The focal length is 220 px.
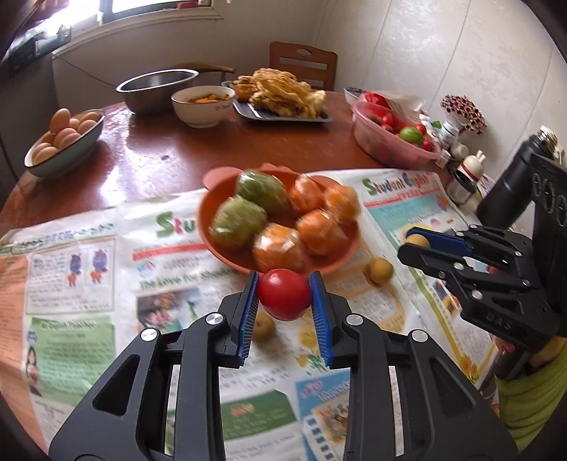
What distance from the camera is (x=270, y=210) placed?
0.700ft

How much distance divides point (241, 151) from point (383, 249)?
0.792 feet

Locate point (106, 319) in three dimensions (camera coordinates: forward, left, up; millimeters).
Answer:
(128, 152, -79)

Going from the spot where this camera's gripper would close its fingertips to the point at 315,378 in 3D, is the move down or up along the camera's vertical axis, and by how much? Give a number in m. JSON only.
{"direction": "down", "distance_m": 0.084}

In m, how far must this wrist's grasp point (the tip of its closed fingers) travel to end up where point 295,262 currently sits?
0.042

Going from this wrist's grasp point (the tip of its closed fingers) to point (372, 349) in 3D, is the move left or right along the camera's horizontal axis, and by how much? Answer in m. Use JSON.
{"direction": "right", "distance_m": 0.031}

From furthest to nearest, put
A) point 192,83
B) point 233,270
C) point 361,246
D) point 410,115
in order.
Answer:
point 410,115 → point 192,83 → point 361,246 → point 233,270

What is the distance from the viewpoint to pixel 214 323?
0.247 ft

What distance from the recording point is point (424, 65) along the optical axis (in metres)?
0.592

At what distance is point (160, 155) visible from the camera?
0.276 m

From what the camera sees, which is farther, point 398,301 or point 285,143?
point 285,143

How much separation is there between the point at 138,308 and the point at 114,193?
16.1cm

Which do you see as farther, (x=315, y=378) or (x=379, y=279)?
(x=379, y=279)

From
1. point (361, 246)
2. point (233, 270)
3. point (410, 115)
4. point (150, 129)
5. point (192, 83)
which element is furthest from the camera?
point (410, 115)

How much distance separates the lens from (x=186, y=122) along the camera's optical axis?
31.8 centimetres

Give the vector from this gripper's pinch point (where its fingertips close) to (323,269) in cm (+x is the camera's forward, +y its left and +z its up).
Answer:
(4.9, -3.4, -0.1)

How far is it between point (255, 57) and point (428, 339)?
137.9 centimetres

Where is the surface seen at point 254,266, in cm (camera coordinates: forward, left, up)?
(17.8, 2.3, -3.3)

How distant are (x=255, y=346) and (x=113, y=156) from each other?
340 millimetres

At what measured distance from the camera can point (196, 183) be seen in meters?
0.251

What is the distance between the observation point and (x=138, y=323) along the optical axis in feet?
0.449

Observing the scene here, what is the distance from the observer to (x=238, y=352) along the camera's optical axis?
6.7 centimetres

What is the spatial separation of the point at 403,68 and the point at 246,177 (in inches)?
39.73

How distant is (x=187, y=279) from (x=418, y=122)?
1.840 feet

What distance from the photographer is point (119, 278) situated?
15.5 cm

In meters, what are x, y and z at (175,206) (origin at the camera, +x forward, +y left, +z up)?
(0.214, 0.115, 0.022)
